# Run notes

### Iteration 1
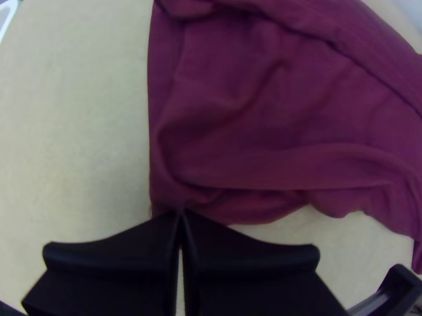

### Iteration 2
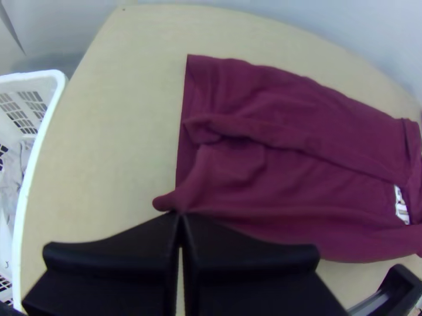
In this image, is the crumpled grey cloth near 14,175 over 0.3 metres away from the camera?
Yes

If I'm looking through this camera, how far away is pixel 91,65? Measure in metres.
0.265 metres

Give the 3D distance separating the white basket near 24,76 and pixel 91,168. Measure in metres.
0.279 metres

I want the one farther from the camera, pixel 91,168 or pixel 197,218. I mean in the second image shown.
Pixel 91,168

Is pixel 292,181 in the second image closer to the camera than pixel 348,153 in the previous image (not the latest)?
No

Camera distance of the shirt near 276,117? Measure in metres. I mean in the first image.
0.137 metres

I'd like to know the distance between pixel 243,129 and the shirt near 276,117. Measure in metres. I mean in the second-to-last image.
0.026 metres

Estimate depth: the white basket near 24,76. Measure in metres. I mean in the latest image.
0.242 metres

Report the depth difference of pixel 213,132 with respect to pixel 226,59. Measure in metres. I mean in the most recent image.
-0.045 metres

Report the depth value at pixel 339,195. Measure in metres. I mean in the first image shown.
0.141 metres

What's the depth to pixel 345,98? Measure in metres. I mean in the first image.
0.142 metres

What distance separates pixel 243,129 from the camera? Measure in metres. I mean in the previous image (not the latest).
0.136 metres

